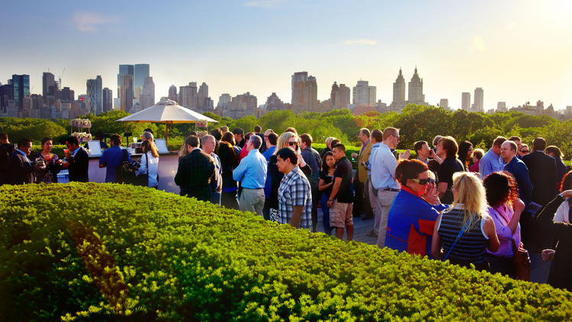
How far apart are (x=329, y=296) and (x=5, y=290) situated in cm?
298

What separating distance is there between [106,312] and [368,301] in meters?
1.80

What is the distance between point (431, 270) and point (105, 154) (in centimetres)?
721

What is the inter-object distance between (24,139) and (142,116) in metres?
6.36

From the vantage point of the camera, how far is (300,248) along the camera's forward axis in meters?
3.19

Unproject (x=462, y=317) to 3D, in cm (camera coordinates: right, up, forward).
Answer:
(92, -81, 205)

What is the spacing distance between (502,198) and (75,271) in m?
3.94

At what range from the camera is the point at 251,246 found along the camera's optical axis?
125 inches

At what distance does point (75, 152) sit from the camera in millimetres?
8195

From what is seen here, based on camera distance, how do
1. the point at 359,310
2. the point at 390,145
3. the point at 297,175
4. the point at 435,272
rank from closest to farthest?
the point at 359,310, the point at 435,272, the point at 297,175, the point at 390,145

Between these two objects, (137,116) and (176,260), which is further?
(137,116)

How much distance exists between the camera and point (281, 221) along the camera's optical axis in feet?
16.1

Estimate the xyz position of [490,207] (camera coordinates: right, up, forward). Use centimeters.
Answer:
(201, -45, 388)

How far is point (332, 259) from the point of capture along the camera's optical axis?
285 cm

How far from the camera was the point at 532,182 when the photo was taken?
7797 mm

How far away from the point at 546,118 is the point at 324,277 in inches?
2549

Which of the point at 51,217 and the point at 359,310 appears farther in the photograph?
the point at 51,217

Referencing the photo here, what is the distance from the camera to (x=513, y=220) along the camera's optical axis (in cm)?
402

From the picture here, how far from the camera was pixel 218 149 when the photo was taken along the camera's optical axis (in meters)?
8.13

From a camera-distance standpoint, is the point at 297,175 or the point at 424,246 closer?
the point at 424,246

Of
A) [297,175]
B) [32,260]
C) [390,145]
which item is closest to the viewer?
[32,260]

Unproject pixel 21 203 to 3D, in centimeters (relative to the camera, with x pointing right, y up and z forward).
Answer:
(-321, -51, 480)

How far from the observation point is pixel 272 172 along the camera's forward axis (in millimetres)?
6434
